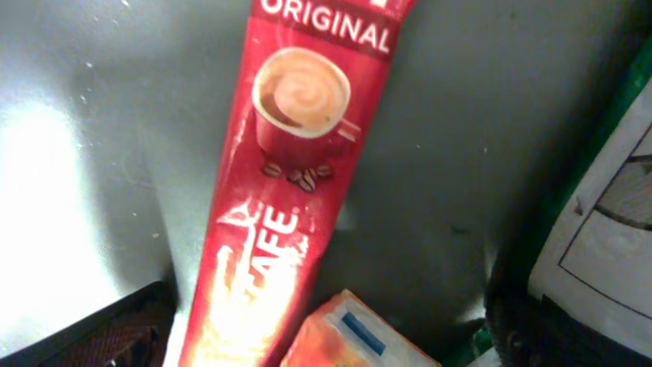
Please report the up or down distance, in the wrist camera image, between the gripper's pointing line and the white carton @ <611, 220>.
up by 35 mm
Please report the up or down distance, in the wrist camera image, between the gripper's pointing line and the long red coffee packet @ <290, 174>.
up by 41 mm
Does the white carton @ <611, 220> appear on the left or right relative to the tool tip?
right
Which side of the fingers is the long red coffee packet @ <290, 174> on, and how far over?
left by 8 mm
